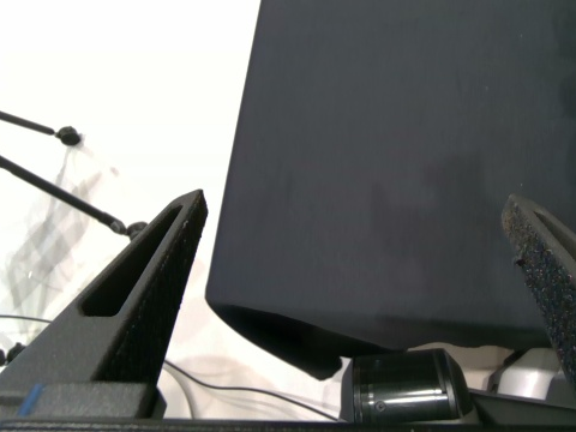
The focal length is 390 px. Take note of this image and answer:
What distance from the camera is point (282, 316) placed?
0.454 m

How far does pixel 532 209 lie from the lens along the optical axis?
109 millimetres

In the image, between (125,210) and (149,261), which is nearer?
(149,261)

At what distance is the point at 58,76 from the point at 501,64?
2.238 metres

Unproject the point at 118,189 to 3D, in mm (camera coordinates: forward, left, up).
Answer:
(1659, 691, 110)

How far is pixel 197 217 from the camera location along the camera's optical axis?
119 mm

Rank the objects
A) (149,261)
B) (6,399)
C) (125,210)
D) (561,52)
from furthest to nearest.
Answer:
(125,210), (561,52), (149,261), (6,399)

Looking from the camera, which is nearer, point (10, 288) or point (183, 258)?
point (183, 258)

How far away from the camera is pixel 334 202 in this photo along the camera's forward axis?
44.5 centimetres

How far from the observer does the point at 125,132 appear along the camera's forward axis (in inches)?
68.74

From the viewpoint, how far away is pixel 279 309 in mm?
435

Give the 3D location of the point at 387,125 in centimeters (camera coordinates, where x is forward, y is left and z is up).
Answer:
(44.8, -11.6, 10.6)

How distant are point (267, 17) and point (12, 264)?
1822mm

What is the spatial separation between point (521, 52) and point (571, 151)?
13.0cm

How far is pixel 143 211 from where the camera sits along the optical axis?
1.567m

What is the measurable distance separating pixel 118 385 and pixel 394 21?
1.732 feet

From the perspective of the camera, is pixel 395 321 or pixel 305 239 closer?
pixel 395 321

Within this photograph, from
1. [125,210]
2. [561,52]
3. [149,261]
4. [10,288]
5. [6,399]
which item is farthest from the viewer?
[10,288]

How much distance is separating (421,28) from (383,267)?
0.988 feet

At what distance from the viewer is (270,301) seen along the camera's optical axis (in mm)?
438

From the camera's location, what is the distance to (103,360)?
7.3 centimetres

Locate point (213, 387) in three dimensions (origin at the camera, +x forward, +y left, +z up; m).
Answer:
(1.245, 0.233, -0.538)

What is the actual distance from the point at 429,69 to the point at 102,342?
0.467m
